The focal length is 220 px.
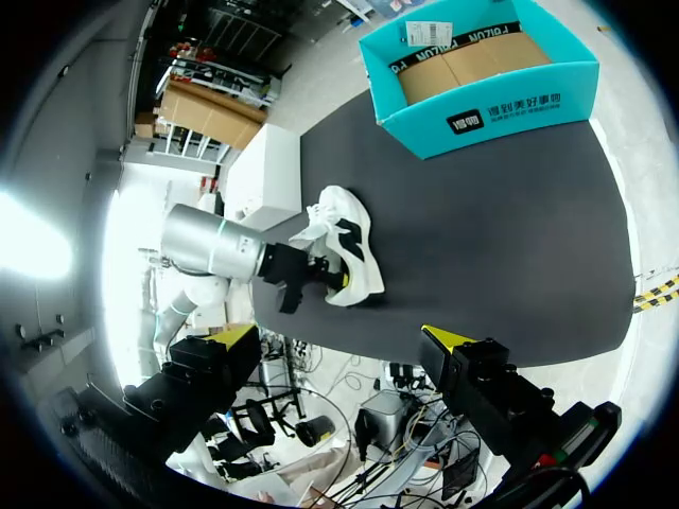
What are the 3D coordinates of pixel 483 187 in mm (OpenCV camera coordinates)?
(250, -111, 327)

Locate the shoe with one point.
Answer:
[349, 256]

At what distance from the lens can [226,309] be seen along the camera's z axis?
3.57 m

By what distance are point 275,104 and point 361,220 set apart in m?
3.40

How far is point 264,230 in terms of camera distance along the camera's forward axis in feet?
2.82

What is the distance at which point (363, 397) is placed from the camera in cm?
138.6

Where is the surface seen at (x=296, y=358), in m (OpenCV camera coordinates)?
(-0.427, 1.035, 1.936)

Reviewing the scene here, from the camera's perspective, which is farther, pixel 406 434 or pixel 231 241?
pixel 406 434

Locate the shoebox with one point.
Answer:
(477, 80)

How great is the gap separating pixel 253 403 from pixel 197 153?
5251 millimetres

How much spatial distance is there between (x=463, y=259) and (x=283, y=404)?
2564 millimetres

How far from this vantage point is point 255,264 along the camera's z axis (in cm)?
34.6

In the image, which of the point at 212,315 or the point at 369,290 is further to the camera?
the point at 212,315

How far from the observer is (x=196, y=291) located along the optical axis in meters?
0.36

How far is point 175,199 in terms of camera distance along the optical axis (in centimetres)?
397.3

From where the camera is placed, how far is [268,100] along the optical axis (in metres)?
2.86

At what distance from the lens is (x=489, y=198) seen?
0.32 m

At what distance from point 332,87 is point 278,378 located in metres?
2.98

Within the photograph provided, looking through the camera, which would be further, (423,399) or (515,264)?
(423,399)
